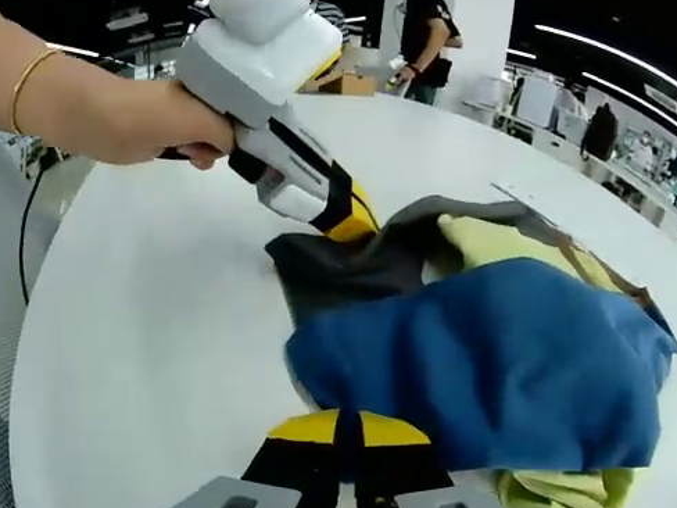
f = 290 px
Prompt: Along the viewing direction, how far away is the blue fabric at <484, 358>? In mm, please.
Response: 106

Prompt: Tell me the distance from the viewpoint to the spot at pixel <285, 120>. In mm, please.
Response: 170

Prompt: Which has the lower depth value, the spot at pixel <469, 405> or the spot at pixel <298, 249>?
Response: spot at pixel <469, 405>

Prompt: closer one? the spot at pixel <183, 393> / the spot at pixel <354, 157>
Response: spot at pixel <183, 393>

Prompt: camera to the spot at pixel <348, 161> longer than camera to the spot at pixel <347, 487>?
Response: Yes.

